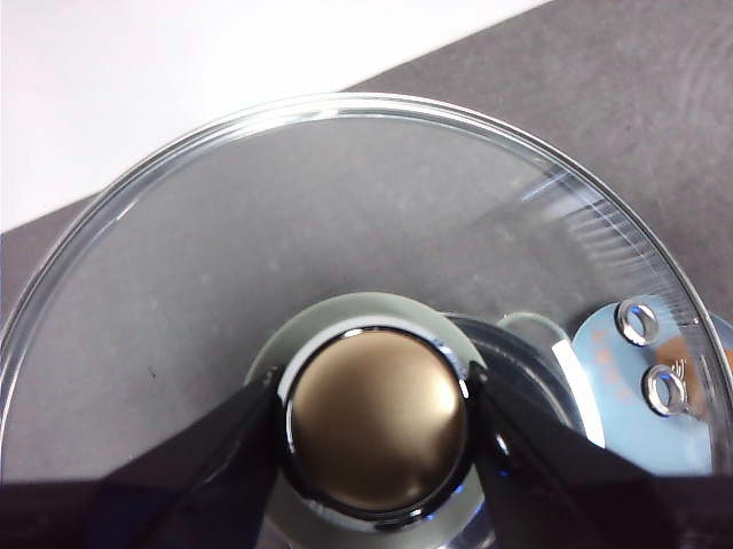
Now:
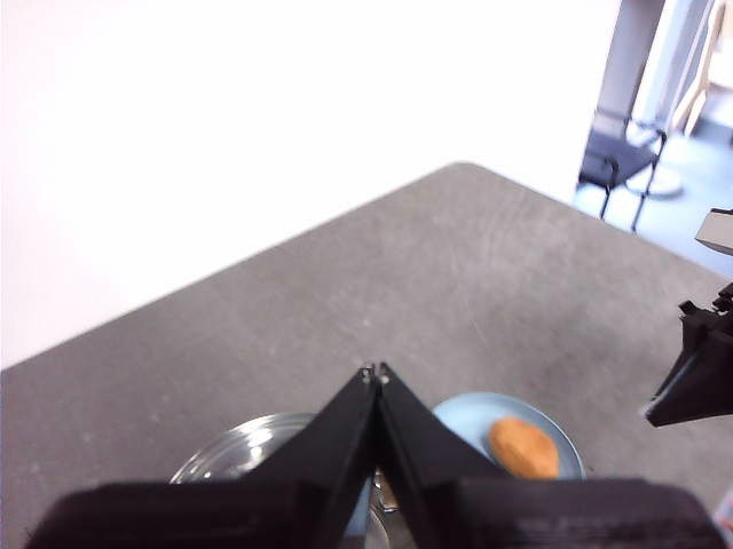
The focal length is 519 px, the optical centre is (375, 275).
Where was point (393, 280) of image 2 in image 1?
[555, 128]
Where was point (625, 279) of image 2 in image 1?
out of view
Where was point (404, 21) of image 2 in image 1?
out of view
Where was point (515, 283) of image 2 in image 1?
[720, 148]
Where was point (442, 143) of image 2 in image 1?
out of view
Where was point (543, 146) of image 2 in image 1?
out of view
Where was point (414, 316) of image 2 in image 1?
hidden
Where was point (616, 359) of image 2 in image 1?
out of view
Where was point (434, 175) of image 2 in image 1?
out of view
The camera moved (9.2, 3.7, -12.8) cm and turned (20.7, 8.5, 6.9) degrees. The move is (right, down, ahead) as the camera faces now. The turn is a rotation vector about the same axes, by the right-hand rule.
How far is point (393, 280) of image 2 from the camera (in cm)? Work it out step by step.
In image 1: (555, 128)
Lens distortion: small
Corrected for the turn = (555, 128) rotated by (-20.7, -8.5, -6.9) degrees = (460, 307)
Disparity in x = 460 − 393 = 67 px
Pixels from centre = 460 − 375 = 85 px
Depth = (focal length × move right − pixels from centre × move ahead) / disparity = (519 × 9.2 − 85 × (-12.8)) / 67 = (4774.8 − (-1088)) / 67 = 5862.8 / 67 = 87.5 cm
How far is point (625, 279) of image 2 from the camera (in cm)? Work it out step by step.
In image 1: out of view, so can't triangulate
Estimated depth ≈ 88.5 cm
